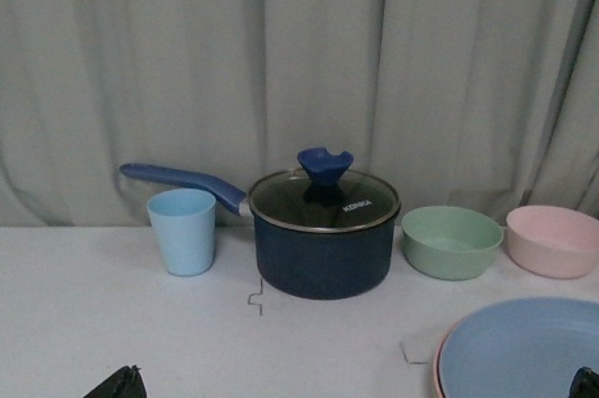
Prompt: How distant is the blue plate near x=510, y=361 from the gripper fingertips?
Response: About 40.9 cm

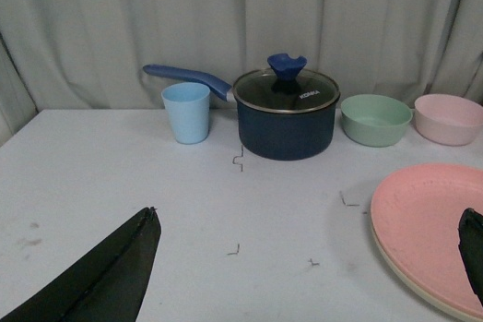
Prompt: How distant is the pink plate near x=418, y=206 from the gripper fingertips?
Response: About 40.9 cm

